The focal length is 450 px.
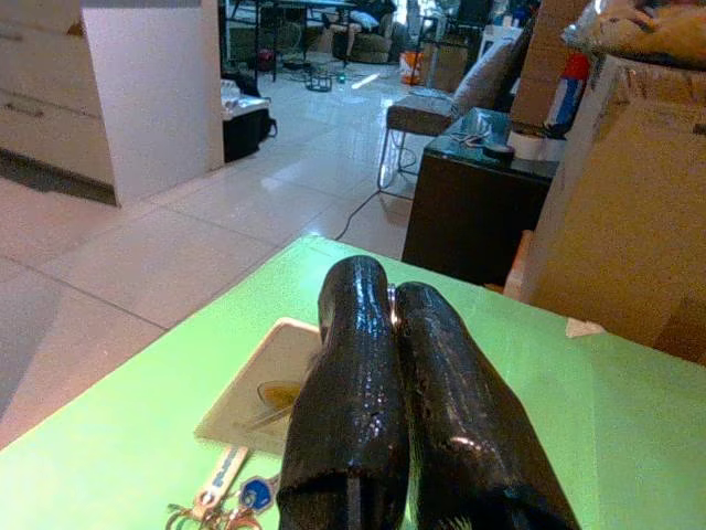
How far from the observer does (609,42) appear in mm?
566

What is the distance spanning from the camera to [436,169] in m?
0.912

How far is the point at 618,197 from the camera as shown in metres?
0.463

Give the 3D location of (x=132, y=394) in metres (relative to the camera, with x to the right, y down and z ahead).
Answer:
(-0.166, 0.100, 0.340)

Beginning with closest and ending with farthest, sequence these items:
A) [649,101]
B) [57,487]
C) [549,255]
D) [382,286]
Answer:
[382,286] < [57,487] < [649,101] < [549,255]

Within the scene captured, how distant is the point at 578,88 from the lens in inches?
40.23

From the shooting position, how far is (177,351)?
383 millimetres

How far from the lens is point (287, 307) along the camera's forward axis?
453 mm

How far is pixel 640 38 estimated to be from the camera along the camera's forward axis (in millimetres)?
519

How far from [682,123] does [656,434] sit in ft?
0.915

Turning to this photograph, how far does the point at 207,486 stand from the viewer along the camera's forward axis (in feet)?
0.923

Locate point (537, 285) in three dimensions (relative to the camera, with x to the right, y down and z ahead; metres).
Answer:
(0.224, 0.029, 0.545)

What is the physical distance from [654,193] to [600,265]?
0.093 m

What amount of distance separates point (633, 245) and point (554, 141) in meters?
0.488

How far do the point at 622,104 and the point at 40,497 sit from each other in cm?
55.2

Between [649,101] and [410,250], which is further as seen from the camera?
[410,250]

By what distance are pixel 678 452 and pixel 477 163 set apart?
0.620 m

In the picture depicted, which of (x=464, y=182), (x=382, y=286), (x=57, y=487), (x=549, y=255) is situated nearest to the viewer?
(x=382, y=286)

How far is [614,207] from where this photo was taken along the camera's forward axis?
46.9 centimetres

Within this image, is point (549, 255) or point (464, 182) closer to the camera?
point (549, 255)

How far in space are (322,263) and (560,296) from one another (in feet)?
0.942

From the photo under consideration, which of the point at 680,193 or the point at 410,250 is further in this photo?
the point at 410,250

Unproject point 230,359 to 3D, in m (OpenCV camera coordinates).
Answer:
(-0.105, 0.083, 0.384)
